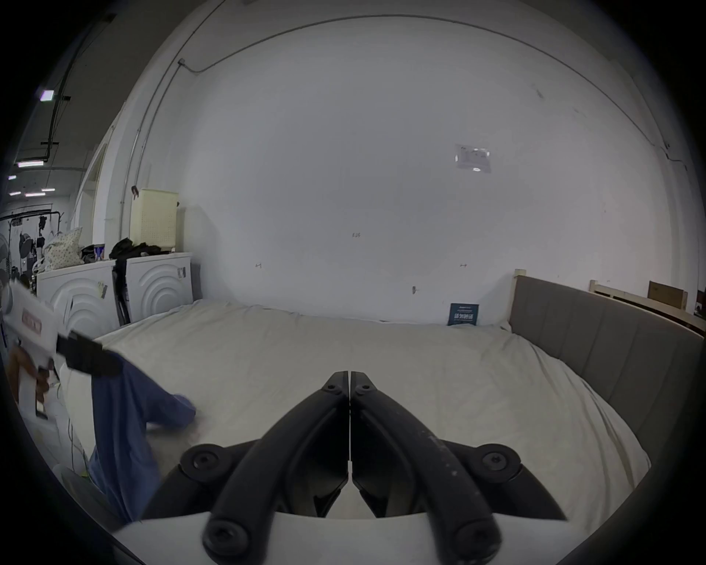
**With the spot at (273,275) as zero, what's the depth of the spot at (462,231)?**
approximately -245 mm

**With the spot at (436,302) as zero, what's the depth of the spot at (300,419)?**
approximately -1045 mm

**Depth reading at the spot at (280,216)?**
approximately 1211 mm

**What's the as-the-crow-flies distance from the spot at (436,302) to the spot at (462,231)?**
approximately 421 mm

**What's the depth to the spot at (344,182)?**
approximately 1108 mm

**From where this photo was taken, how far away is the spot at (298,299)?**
approximately 1259 mm

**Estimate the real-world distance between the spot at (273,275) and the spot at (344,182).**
approximately 720 mm

